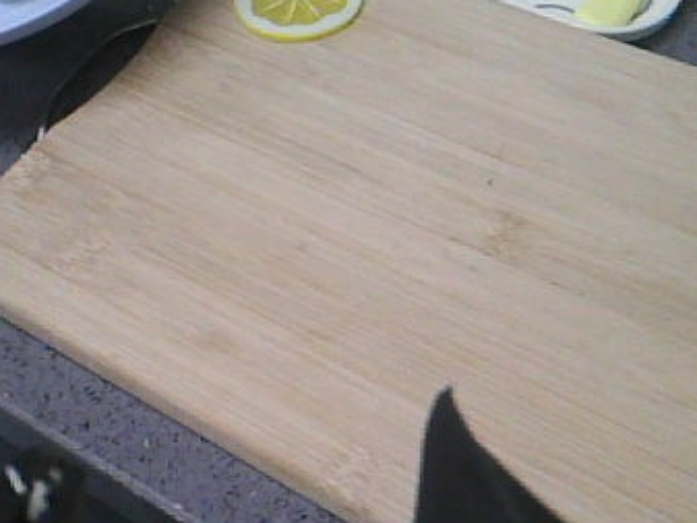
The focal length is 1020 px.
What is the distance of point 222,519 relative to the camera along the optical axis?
336 mm

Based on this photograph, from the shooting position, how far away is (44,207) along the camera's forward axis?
15.47 inches

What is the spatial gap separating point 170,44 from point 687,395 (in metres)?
0.254

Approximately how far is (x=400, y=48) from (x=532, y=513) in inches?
14.52

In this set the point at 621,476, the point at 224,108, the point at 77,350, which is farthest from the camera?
the point at 224,108

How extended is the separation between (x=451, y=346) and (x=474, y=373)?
0.012 meters

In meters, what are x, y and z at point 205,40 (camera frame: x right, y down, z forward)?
(-0.063, -0.099, 0.449)

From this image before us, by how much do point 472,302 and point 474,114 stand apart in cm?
9.2

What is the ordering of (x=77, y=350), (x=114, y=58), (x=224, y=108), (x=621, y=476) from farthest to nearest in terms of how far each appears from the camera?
(x=114, y=58) → (x=224, y=108) → (x=77, y=350) → (x=621, y=476)

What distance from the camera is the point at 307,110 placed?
0.423 m

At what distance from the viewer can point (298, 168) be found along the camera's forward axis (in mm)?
404

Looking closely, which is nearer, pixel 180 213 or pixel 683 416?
pixel 683 416

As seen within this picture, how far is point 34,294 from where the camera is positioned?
36.9cm

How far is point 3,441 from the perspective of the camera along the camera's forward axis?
1.357ft

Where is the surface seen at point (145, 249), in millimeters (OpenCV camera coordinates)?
(-77, -5, 381)

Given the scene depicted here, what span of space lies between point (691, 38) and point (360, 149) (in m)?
0.166

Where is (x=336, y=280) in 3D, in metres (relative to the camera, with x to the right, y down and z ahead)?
(-0.005, 0.007, 0.373)

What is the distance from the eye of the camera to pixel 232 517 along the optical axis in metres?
0.337

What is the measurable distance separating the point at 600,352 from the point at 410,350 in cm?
6.3

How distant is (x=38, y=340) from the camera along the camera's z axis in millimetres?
373

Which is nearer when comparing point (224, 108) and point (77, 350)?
point (77, 350)

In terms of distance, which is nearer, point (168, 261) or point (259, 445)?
point (259, 445)

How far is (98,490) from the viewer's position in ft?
1.178
